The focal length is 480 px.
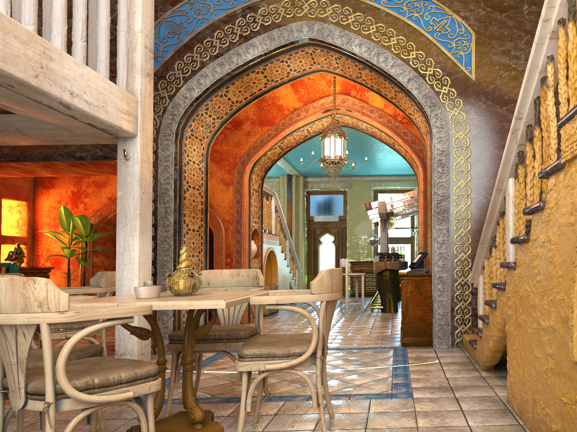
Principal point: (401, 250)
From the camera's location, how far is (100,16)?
416 cm

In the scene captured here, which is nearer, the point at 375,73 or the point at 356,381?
the point at 356,381

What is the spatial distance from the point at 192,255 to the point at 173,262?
54 cm

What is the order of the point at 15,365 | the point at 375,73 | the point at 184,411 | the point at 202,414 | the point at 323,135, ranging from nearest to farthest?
the point at 15,365 → the point at 202,414 → the point at 184,411 → the point at 375,73 → the point at 323,135

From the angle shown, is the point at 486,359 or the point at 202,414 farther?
the point at 486,359

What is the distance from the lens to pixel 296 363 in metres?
3.07

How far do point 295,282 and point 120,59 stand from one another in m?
11.1

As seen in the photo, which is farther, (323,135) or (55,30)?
(323,135)

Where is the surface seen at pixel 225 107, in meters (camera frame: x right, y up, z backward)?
(-2.83, 2.22, -7.47)

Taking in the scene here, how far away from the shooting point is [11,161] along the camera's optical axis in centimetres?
672

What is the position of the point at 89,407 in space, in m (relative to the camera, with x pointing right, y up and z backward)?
(-1.51, -0.76, -2.33)

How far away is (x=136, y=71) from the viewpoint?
464 centimetres

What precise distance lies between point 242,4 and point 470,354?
230 inches

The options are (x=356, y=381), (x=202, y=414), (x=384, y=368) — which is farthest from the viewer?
(x=384, y=368)

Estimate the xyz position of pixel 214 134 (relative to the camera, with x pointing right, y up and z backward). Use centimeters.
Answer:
(-312, 190, -782)

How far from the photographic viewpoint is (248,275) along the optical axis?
4.46 meters

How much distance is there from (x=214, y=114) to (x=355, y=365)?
14.9 ft

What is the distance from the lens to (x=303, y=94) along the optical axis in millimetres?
9833

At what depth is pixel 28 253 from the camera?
973 cm

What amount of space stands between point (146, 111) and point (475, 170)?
162 inches

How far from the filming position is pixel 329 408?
12.2 feet

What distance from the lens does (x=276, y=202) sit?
1260 cm

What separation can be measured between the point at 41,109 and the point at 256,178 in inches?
266
